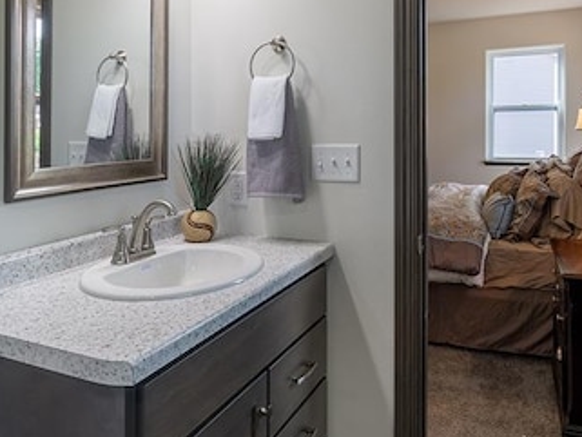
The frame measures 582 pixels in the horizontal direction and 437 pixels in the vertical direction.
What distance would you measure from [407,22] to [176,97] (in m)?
0.84

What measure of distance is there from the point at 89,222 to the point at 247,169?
51 cm

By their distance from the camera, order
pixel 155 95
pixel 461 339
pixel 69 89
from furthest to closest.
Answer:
pixel 461 339 → pixel 155 95 → pixel 69 89

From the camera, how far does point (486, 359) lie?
294 centimetres

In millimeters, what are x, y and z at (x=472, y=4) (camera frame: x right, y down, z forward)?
(1753, -2073, 4797)

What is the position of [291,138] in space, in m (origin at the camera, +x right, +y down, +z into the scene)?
(0.00, -0.26, 1.63)

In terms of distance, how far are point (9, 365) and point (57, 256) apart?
41cm

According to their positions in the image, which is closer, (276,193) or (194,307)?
(194,307)

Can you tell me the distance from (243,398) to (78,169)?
30.6 inches

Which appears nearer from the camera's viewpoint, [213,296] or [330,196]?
[213,296]

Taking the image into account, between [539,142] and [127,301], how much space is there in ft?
17.5

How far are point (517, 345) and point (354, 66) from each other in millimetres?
2084

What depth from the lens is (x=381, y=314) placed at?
1.63 m

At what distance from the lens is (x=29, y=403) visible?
3.26 feet

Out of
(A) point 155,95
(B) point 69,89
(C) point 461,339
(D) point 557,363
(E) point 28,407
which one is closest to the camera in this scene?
(E) point 28,407

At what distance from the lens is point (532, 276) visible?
2852 mm

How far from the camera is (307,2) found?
1616 mm

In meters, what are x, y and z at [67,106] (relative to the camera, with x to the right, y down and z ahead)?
(-0.62, -0.32, 1.43)

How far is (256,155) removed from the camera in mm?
1679

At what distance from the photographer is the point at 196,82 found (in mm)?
1862

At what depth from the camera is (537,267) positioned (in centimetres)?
285

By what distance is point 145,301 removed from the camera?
1.14m

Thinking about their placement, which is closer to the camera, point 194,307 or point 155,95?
point 194,307
